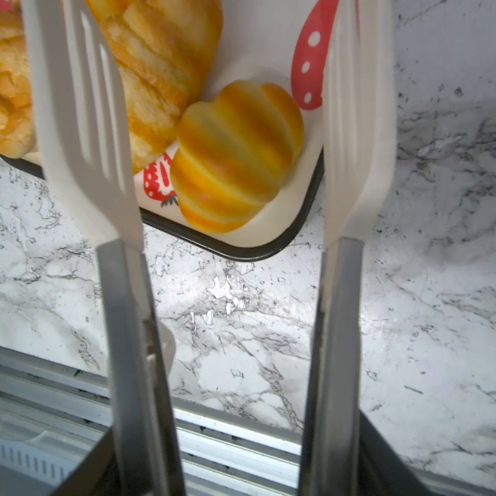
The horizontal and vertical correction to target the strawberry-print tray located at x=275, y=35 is 1 centimeter to the right and 12 centimeters up.
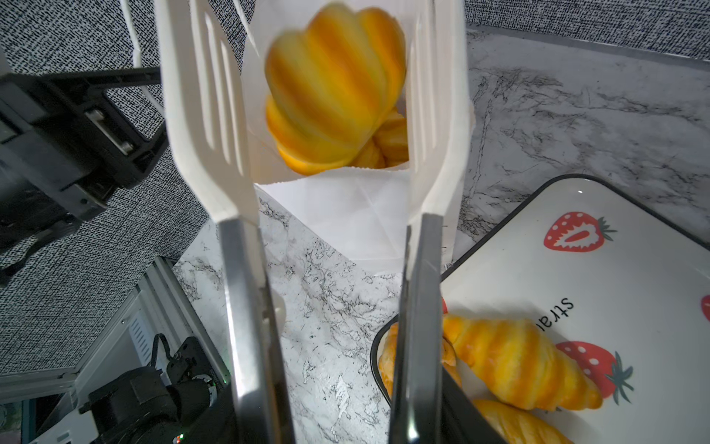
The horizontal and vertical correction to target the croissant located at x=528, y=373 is 17 centimeters to the right and 14 centimeters down.
